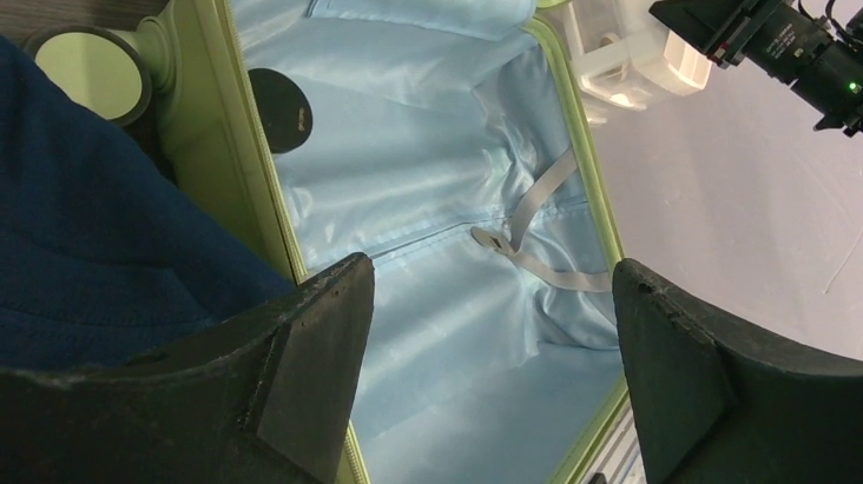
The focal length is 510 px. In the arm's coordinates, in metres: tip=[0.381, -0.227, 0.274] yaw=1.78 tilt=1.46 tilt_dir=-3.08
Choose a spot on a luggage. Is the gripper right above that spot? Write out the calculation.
Luggage: at (376, 133)
Where the gripper would land: (131, 367)
Error right in the picture ≈ 0.128 m
Error up in the picture ≈ 0.231 m
Picture right, in the arm's axes = (cos(yaw), sin(yaw)) = (cos(1.78), sin(1.78)) = (-0.208, 0.978)
Picture up, in the arm's axes = (-sin(yaw), cos(yaw)) = (-0.978, -0.208)
Move = error right × picture right + error up × picture up = 0.128 × (-0.208, 0.978) + 0.231 × (-0.978, -0.208) = (-0.253, 0.077) m
Goal = tip + move = (0.381, -0.227) + (-0.253, 0.077) = (0.128, -0.150) m
Distance to move = √((-0.253)² + 0.077²) = 0.264 m
Lined up (within 0.02 m)? 0.264 ≥ 0.02, so no
